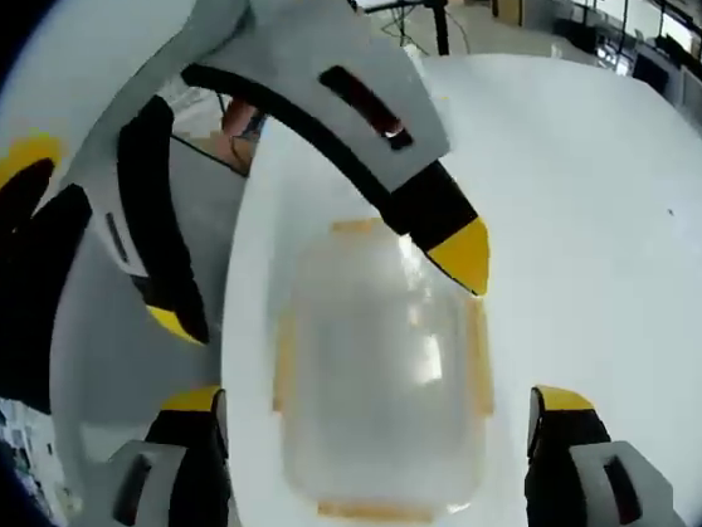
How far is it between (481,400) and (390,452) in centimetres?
8.0

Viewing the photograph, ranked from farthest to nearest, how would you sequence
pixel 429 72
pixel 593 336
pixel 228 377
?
1. pixel 429 72
2. pixel 228 377
3. pixel 593 336

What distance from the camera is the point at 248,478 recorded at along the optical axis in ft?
0.584

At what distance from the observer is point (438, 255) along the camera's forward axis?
0.083 m

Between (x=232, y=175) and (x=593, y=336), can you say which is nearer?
(x=593, y=336)

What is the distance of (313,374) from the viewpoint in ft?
0.691

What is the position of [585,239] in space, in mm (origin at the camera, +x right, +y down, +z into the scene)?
(231, -25, 187)

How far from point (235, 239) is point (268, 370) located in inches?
6.59

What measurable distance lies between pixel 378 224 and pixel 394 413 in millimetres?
173

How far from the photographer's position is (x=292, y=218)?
29.7 cm

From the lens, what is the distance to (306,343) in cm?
22.5

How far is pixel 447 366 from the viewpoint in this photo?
0.184m

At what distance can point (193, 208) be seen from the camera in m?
0.296

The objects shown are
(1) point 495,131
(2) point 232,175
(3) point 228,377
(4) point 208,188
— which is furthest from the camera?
(2) point 232,175

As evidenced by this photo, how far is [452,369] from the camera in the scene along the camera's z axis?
18.1cm

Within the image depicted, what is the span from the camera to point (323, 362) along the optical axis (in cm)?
21.3

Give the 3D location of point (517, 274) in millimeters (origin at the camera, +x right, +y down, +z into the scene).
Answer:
(143, 10, 197)

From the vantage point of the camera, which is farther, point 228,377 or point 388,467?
point 228,377

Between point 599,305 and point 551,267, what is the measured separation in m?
0.062

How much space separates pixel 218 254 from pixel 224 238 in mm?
27

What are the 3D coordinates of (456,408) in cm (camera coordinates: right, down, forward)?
(7.6, 10.9, 16.7)

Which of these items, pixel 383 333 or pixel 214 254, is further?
pixel 214 254

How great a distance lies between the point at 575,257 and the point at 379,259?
19.3cm
